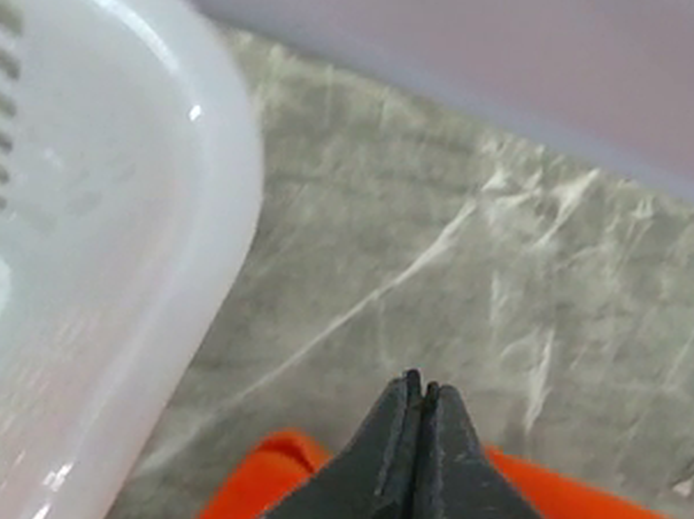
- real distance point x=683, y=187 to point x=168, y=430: 0.183 metres
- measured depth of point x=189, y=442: 0.242 metres
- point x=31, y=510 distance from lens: 0.138 metres
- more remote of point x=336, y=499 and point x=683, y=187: point x=683, y=187
